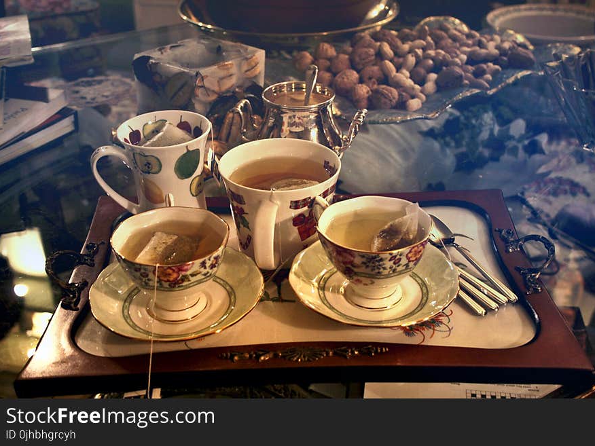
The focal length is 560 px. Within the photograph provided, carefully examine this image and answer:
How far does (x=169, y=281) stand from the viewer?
17.2 inches

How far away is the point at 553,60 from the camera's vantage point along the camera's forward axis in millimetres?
805

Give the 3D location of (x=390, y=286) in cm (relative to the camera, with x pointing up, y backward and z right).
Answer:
(-5, -48, 8)

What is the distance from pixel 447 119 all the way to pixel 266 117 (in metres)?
0.29

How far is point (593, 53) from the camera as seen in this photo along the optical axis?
0.75m

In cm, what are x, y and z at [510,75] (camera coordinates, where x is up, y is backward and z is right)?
(22, -84, 32)

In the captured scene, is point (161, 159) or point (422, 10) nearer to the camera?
point (161, 159)

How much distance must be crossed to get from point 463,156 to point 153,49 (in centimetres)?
45

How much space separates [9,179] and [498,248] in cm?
62

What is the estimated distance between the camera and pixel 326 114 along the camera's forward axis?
2.03 feet

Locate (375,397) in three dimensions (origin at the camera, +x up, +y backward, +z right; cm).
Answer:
(-15, -48, 7)

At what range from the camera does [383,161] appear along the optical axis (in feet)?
2.49

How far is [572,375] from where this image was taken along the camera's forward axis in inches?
17.2

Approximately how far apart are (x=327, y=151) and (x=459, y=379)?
0.81 feet

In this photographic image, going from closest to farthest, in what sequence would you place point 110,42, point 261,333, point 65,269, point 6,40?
point 261,333, point 65,269, point 6,40, point 110,42

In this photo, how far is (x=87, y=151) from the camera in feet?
2.67

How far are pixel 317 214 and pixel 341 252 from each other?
67 millimetres

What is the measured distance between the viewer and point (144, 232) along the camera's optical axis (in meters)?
0.48

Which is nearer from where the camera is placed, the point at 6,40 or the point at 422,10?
the point at 6,40

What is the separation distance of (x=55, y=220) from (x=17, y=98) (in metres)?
0.26

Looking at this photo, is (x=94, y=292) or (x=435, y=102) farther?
(x=435, y=102)

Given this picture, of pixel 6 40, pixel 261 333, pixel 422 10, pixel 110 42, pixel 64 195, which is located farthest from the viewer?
pixel 422 10

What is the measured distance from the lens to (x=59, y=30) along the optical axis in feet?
4.31
